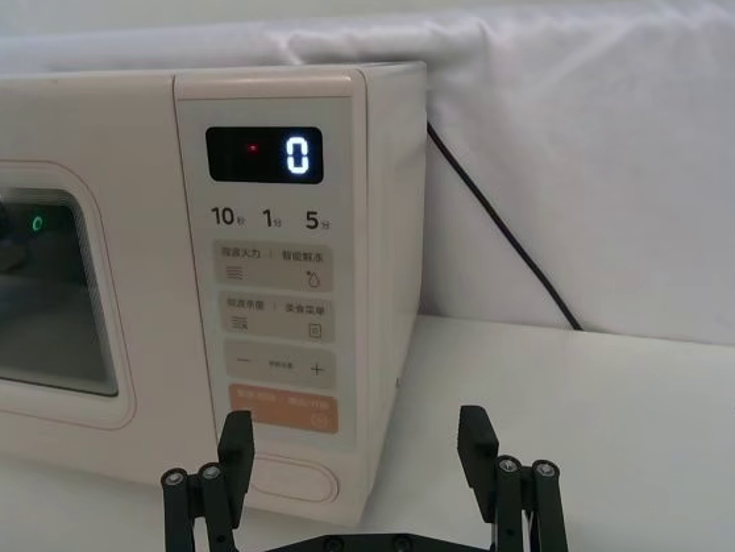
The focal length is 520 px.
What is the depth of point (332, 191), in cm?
22.1
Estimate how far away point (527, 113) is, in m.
0.454
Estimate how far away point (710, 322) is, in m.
0.474
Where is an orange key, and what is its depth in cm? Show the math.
Position in the image: (290, 411)
Opposite edges: (231, 400), (338, 416)
Size in pixels = √((338 - 231)² + (416 - 400)²) = 108 px
Physical size ≈ 5.8 cm
Distance from the camera = focal length · physical size / size in pixels = 520 · 5.8 / 108 = 27.9 cm
